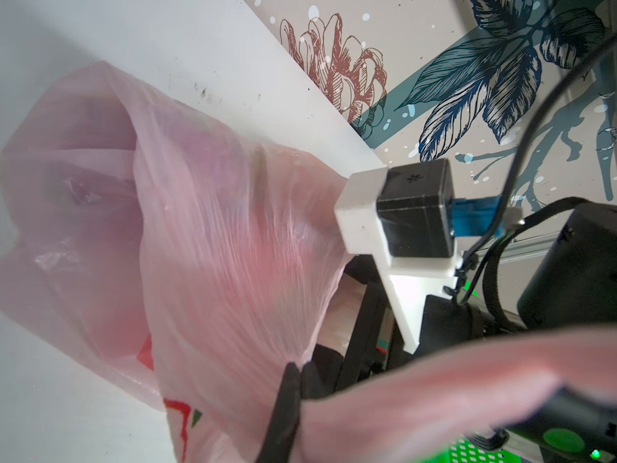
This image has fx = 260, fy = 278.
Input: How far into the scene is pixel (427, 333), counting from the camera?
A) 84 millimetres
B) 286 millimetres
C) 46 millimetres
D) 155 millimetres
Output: D)
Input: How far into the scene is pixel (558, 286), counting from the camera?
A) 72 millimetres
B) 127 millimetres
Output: B)
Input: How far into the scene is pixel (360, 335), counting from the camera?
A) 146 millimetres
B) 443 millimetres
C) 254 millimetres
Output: A)
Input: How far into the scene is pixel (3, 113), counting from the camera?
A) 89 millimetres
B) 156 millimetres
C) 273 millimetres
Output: B)
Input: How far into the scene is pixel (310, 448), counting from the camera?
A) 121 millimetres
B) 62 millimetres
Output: B)
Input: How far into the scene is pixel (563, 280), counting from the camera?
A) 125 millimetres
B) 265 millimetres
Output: A)
